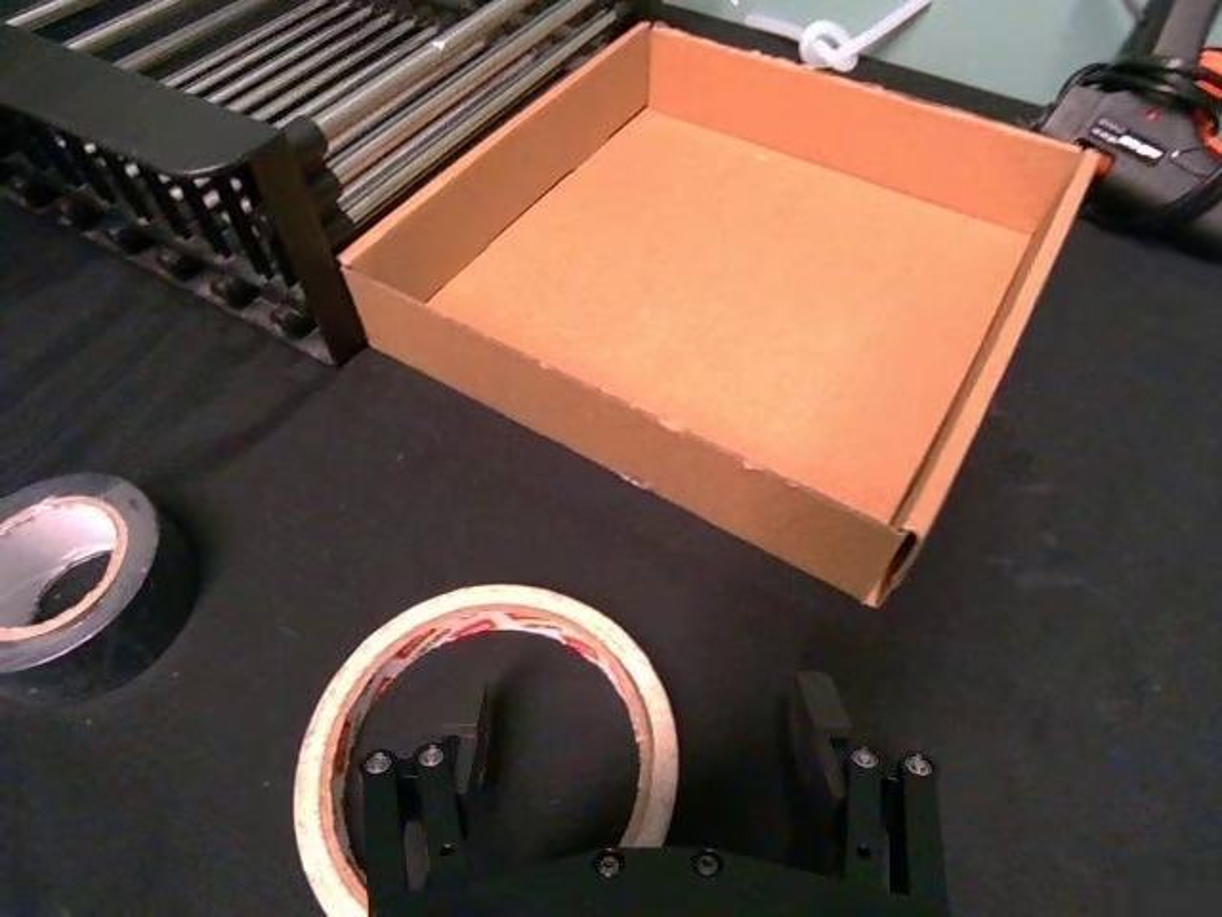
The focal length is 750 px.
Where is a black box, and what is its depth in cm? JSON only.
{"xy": [174, 134], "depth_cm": 20.6}
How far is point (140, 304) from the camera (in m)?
0.292
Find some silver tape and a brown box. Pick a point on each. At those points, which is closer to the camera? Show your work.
Silver tape: at (144, 575), depth ≈ 19.6 cm
Brown box: at (575, 392), depth ≈ 22.0 cm
Comparison: 19.6 < 22.0
Closer: silver tape
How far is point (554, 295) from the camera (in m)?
0.290
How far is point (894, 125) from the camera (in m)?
0.308
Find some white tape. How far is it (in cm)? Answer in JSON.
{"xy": [384, 669], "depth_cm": 20.0}
